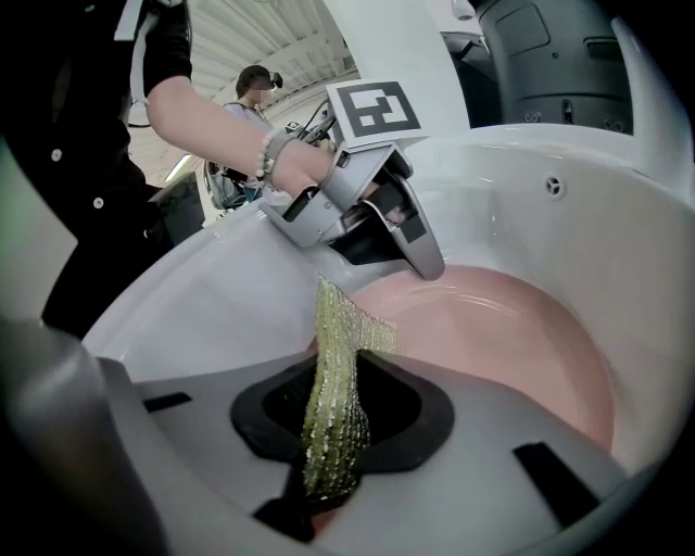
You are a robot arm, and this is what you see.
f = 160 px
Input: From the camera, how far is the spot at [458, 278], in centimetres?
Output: about 15.3 cm
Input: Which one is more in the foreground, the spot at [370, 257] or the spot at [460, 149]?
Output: the spot at [370, 257]
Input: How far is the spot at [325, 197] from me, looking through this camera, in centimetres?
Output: about 11.8 cm
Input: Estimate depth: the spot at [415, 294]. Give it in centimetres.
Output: about 16.5 cm
